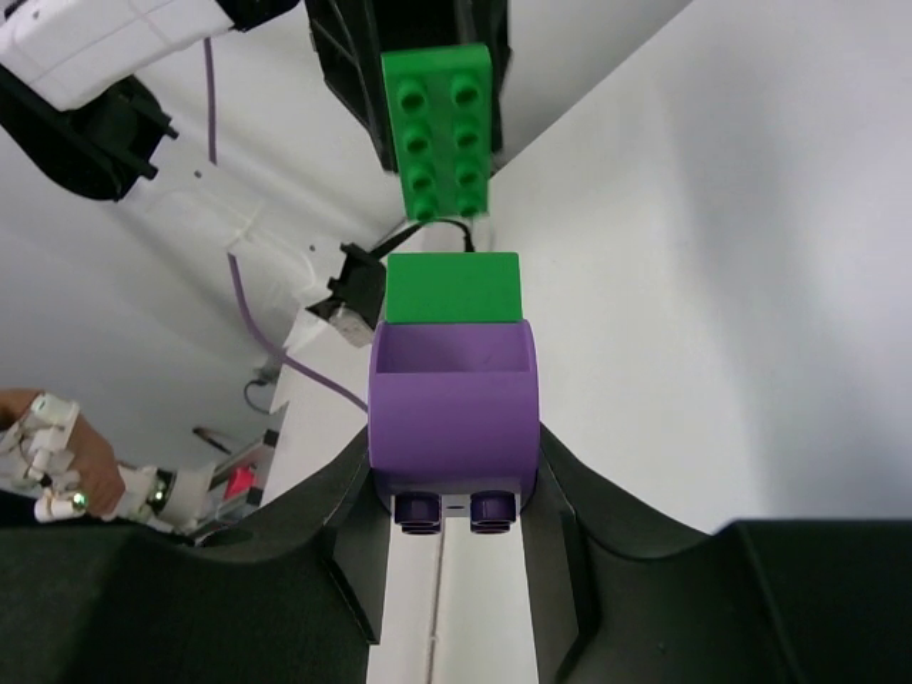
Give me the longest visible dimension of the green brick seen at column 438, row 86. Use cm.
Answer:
5.6
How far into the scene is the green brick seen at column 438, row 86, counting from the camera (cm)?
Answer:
16.5
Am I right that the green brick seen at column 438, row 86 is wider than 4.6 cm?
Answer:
No.
